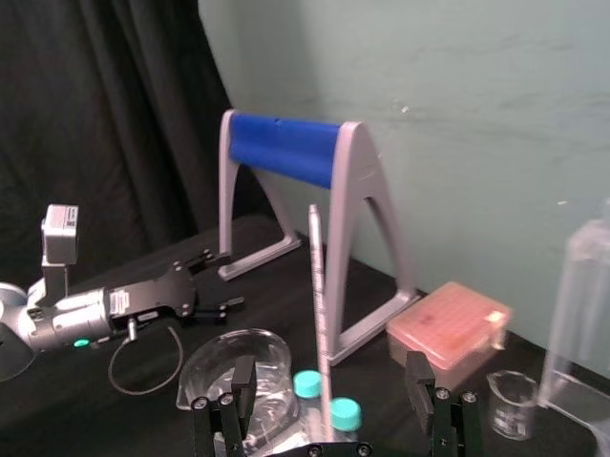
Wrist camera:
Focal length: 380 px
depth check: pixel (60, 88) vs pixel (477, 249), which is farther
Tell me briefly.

Pixel (60, 88), by depth.

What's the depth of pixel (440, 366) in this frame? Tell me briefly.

Maybe 373mm.

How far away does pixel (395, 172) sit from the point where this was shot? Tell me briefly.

870mm, roughly.

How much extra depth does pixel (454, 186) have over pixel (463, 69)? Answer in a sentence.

That's about 106mm.

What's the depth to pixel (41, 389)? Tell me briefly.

Approximately 496mm.

